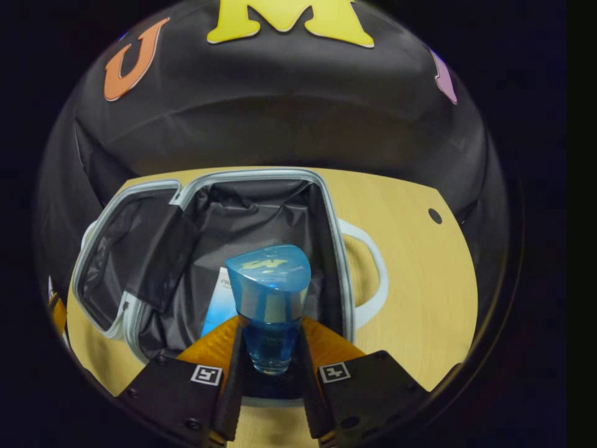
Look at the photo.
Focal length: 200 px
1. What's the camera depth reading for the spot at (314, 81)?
~322 mm
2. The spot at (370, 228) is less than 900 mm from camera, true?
yes
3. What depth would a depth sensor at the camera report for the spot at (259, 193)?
~354 mm
